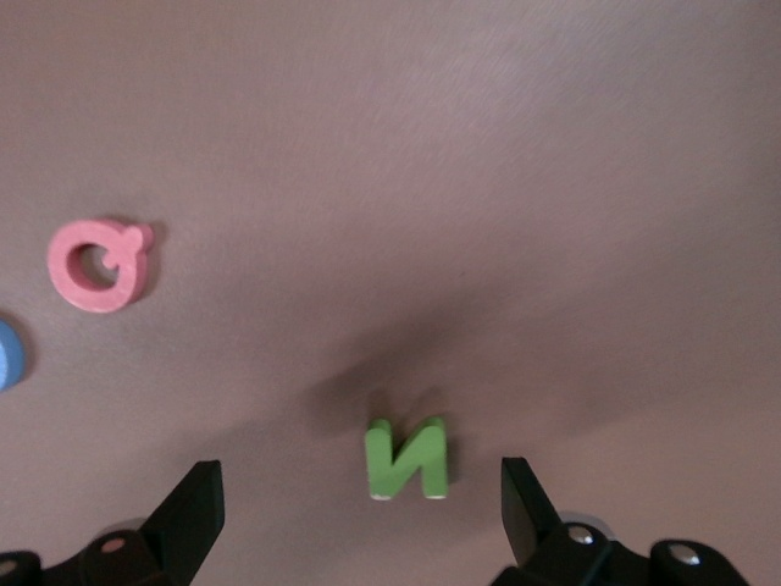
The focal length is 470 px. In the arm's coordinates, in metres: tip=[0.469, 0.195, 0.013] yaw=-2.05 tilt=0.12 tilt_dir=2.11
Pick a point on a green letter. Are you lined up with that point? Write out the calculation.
Green letter: pixel (424, 452)
Going straight down, the gripper lands at: (365, 451)
Error right in the picture: about 0.022 m
Error up in the picture: about -0.001 m
Picture right, in the arm's axes = (cos(yaw), sin(yaw)) = (cos(-2.05), sin(-2.05)) = (-0.461, -0.887)
Picture up, in the arm's axes = (-sin(yaw), cos(yaw)) = (0.887, -0.461)
Move = error right * picture right + error up * picture up = 0.022 * (-0.461, -0.887) + (-0.001) * (0.887, -0.461) = (-0.011, -0.019) m
Target = tip + move = (0.469, 0.195) + (-0.011, -0.019) = (0.458, 0.176) m
Length of the move = sqrt((-0.011)^2 + (-0.019)^2) = 0.022 m
Lined up (within 0.02 m)? 0.022 >= 0.02, so no
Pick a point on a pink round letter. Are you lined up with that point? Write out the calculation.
Pink round letter: pixel (126, 243)
Going straight down, the gripper lands at: (365, 451)
Error right in the picture: about -0.080 m
Error up in the picture: about 0.077 m
Picture right, in the arm's axes = (cos(yaw), sin(yaw)) = (cos(-2.05), sin(-2.05)) = (-0.461, -0.887)
Picture up, in the arm's axes = (-sin(yaw), cos(yaw)) = (0.887, -0.461)
Move = error right * picture right + error up * picture up = -0.080 * (-0.461, -0.887) + 0.077 * (0.887, -0.461) = (0.105, 0.035) m
Target = tip + move = (0.469, 0.195) + (0.105, 0.035) = (0.574, 0.230) m
Length of the move = sqrt(0.105^2 + 0.035^2) = 0.111 m
Lined up (within 0.02 m)? 0.111 >= 0.02, so no
